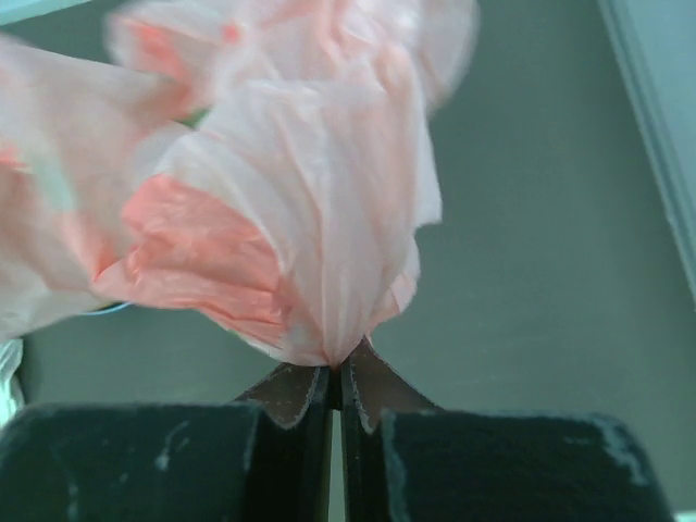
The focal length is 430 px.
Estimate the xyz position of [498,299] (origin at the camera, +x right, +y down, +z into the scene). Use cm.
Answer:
(15.4, 3.6, 43.6)

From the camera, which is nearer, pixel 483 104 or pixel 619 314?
pixel 619 314

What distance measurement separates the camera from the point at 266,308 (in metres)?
0.137

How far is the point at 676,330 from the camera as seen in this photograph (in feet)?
1.347

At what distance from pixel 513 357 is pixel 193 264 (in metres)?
0.368

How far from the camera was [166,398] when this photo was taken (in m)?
0.468

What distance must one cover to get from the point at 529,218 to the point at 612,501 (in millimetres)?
453

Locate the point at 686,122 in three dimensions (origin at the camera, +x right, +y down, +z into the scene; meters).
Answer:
(0.345, -0.145, 0.429)

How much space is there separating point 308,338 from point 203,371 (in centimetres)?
39.0

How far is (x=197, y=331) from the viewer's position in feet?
1.555

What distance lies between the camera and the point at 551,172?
44.7 centimetres

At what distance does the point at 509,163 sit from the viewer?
454 millimetres

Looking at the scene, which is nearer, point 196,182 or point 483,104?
point 196,182

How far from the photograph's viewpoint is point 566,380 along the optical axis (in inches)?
16.43

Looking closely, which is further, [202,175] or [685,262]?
[685,262]

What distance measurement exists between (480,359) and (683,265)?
221mm

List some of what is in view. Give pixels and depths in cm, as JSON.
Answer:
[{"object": "bag", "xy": [294, 207], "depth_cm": 13.7}]

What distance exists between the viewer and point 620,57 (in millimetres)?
456
